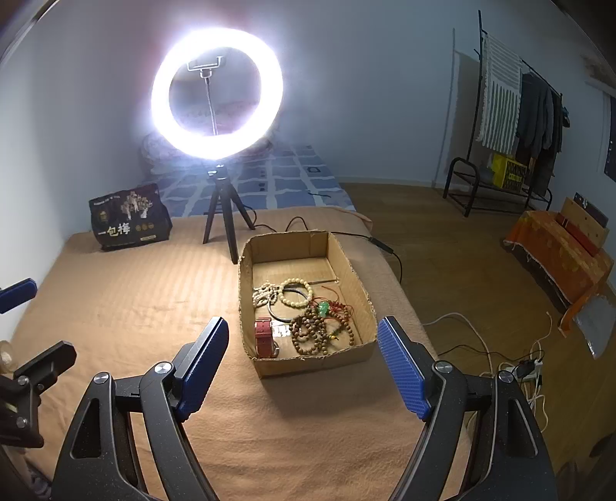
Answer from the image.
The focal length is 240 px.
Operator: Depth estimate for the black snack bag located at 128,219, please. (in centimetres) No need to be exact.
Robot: 49 cm
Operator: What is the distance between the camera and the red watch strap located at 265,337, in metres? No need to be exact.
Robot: 0.27 m
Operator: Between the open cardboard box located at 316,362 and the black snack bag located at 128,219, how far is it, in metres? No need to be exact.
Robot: 0.56 m
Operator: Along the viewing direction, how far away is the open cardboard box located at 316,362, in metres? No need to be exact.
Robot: 0.26 m
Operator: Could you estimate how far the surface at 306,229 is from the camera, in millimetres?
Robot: 566 mm
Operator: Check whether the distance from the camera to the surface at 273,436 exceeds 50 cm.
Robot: nope
